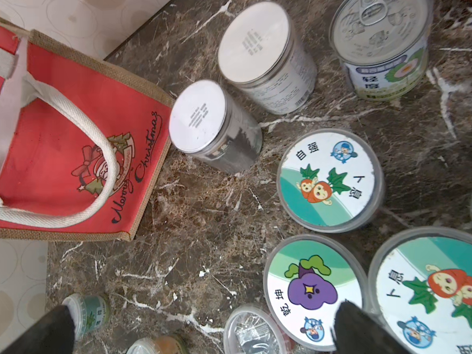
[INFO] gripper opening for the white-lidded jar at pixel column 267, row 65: 8.1 cm.
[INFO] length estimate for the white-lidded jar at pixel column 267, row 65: 12.2 cm.
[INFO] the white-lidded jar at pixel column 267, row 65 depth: 26.6 cm.
